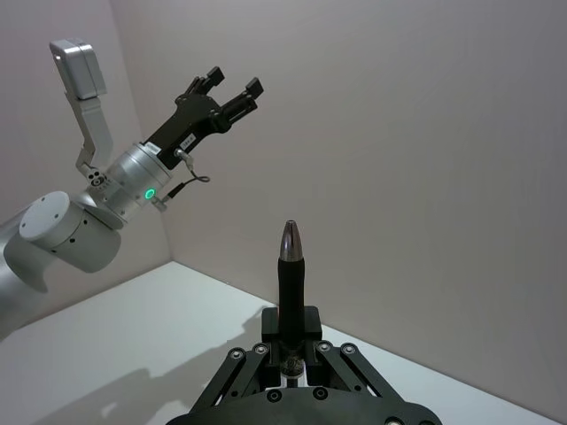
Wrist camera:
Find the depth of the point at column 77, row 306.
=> roughly 75.7 cm
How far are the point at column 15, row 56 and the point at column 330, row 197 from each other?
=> roughly 57.9 cm
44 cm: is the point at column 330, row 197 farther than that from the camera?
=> yes
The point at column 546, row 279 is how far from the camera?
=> roughly 39.5 cm
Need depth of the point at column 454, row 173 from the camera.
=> roughly 41.7 cm
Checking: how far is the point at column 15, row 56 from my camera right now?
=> roughly 58.1 cm
